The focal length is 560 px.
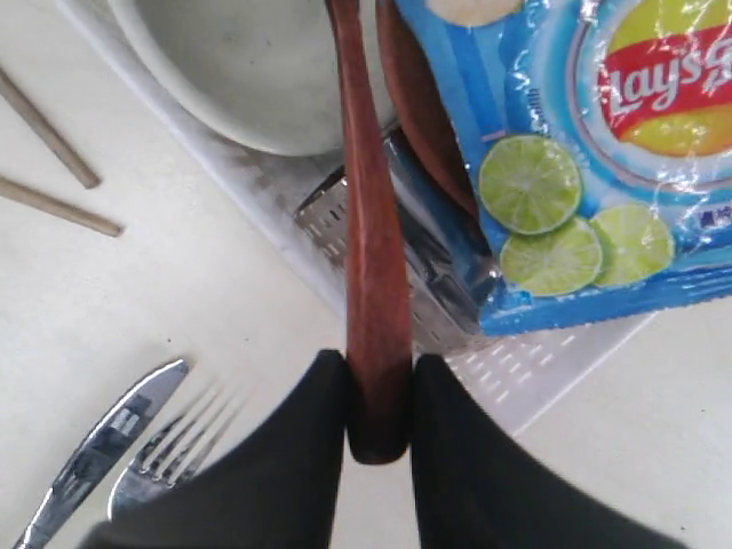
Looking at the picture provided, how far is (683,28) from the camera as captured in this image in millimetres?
117

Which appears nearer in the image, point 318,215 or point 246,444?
point 246,444

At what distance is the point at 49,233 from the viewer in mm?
230

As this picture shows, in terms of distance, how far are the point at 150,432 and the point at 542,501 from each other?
0.725ft

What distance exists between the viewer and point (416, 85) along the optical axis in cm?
14.9

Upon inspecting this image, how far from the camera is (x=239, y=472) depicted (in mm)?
70

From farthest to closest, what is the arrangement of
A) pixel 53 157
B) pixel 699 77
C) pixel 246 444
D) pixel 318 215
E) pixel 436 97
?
pixel 53 157 → pixel 318 215 → pixel 436 97 → pixel 699 77 → pixel 246 444

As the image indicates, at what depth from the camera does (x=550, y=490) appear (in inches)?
2.71

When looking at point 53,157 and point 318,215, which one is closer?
point 318,215

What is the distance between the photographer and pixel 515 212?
140 mm

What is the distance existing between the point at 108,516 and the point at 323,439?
0.220 metres

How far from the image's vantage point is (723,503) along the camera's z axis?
0.295 meters

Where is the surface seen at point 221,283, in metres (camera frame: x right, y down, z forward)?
(-0.062, 0.013, 0.243)

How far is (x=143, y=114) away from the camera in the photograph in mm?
227

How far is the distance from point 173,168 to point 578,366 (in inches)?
6.72

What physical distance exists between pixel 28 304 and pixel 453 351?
0.569ft

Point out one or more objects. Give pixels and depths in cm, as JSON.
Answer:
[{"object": "pale bowl", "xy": [228, 56], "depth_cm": 22.0}]

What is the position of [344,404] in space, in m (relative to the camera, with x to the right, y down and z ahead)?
(-0.004, 0.028, 0.102)
